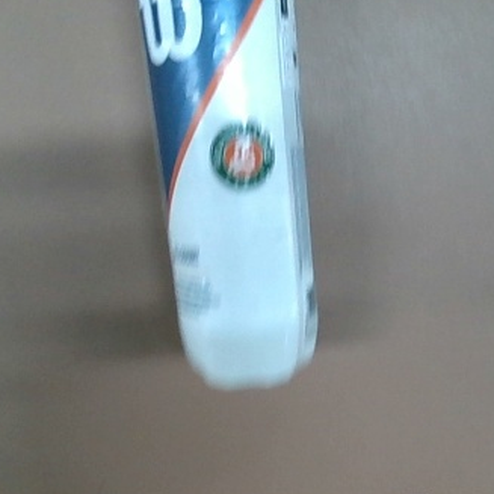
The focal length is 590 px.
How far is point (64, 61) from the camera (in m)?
0.320
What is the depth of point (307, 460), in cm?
39.1
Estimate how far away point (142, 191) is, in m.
0.340
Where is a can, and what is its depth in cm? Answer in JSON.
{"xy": [216, 9], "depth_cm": 25.8}
